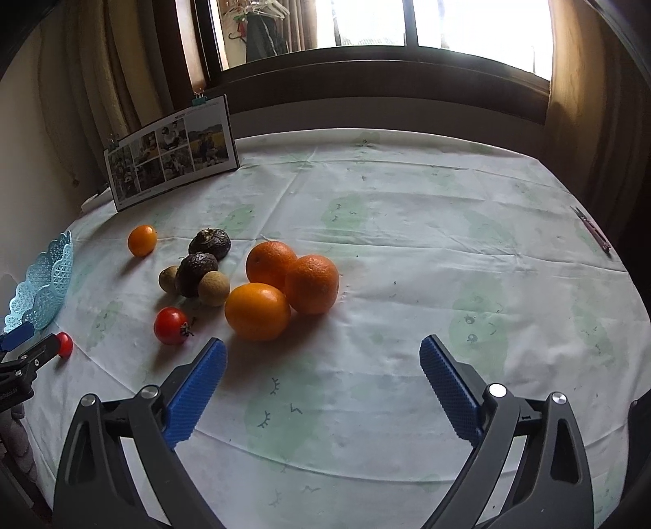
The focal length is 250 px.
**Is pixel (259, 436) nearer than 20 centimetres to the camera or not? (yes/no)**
yes

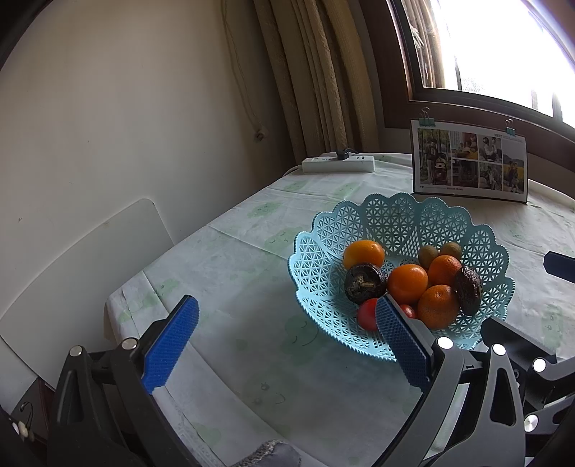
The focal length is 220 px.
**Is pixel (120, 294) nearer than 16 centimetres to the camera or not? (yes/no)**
no

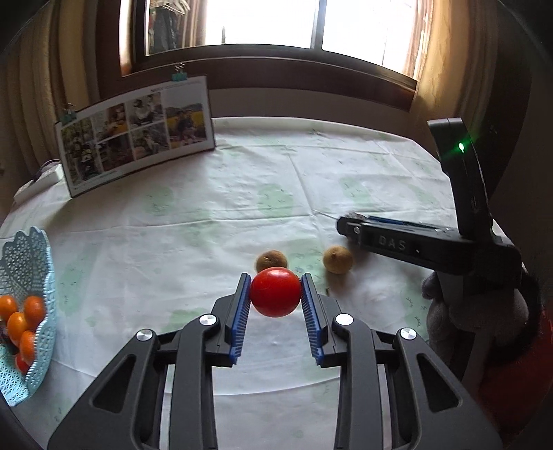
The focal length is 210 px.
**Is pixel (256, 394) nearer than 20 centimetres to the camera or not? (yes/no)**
yes

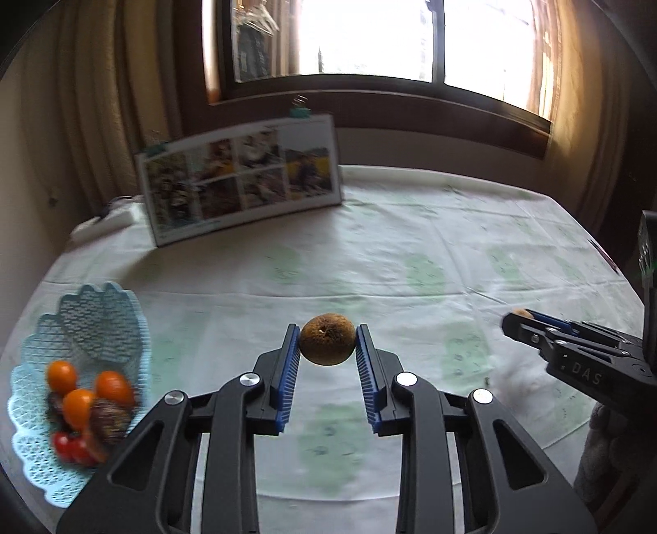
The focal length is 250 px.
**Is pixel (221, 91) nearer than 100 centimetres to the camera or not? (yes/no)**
yes

